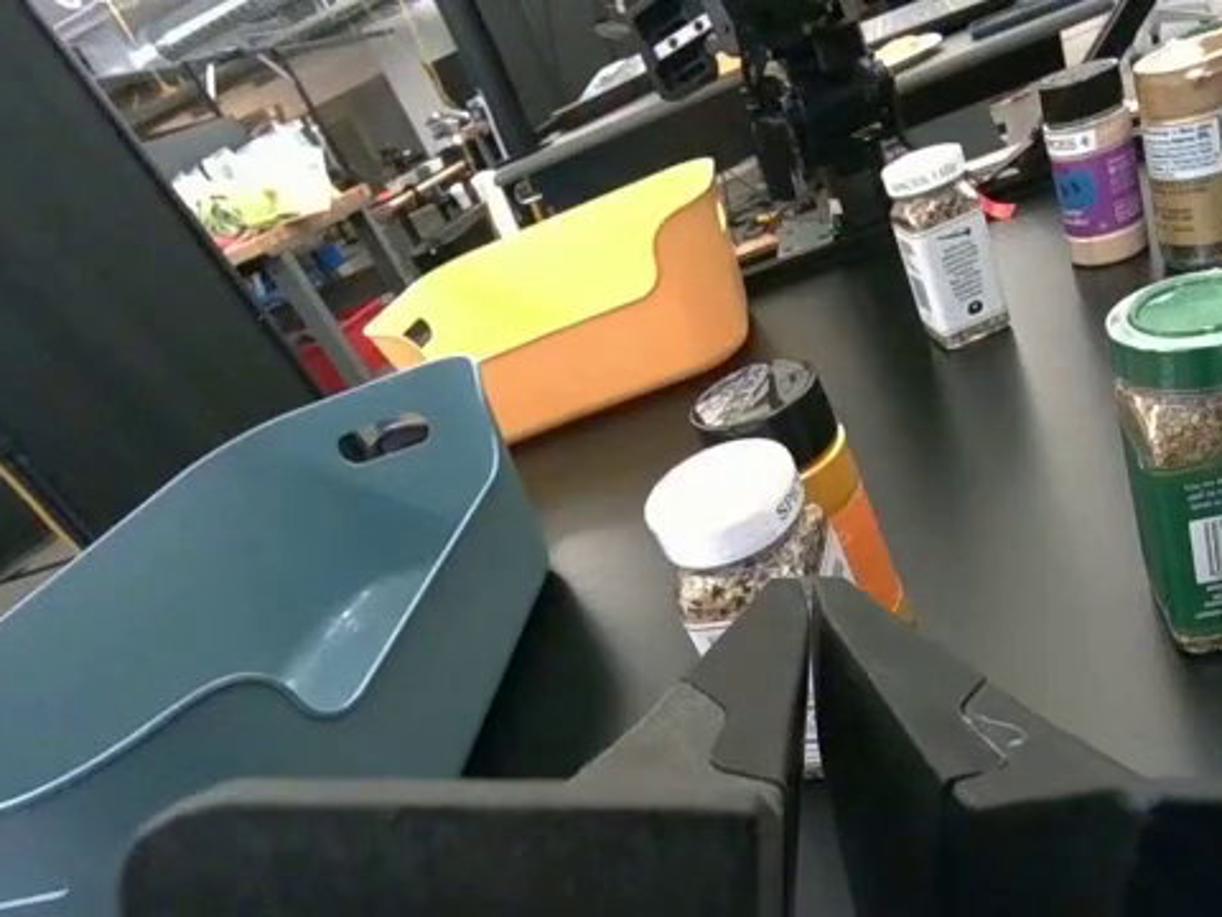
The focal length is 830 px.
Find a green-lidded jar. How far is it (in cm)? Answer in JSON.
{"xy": [1197, 327], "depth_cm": 20.5}
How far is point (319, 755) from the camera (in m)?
0.246
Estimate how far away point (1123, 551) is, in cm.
30.4
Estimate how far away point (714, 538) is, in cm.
22.0
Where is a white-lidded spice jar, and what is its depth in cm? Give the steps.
Position in the image: (938, 217)
Edge pixels: (919, 152), (972, 341)
Span in pixels = √((972 - 919)² + (341 - 152)²) = 196 px
Actual span ≈ 11.1 cm
Distance from the camera = focal length × actual span / span in pixels = 830 × 11.1 / 196 = 47.0 cm
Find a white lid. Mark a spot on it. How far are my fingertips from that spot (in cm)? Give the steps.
Where the fingertips would meet: at (809, 610), depth ≈ 11.0 cm
White lid: at (729, 497), depth ≈ 22.7 cm
Ahead = object depth - fingertip depth = 22.7 - 11.0 = 11.7 cm
Right of the fingertips ≈ -1.1 cm
Down from the fingertips ≈ -1.0 cm
Distance = √(ahead² + right² + down²) = √(11.7² + (-1.1)² + (-1.0)²) = 11.8 cm
